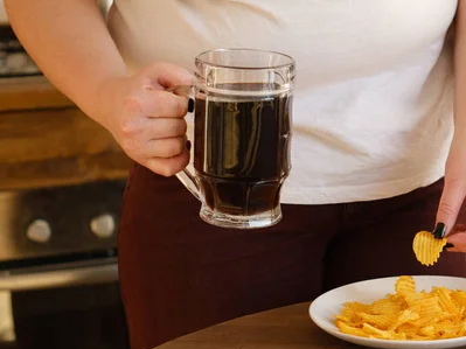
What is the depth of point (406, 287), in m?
1.578
